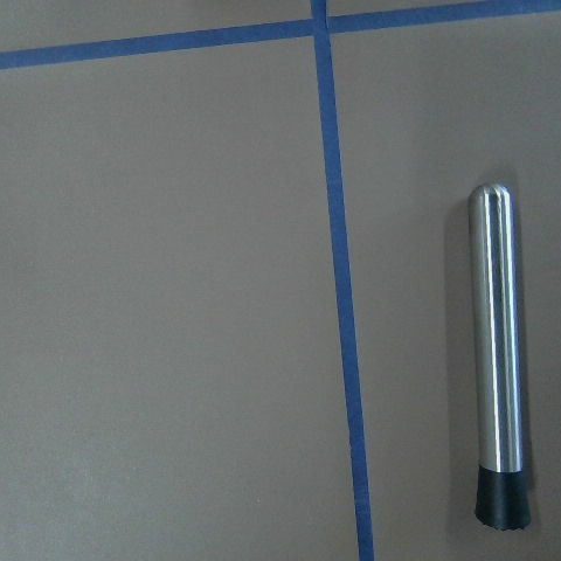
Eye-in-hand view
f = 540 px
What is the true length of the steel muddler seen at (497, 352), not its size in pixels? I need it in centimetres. 20.8 cm
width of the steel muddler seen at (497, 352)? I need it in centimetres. 2.7 cm
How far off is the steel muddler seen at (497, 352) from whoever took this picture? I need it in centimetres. 32.6 cm
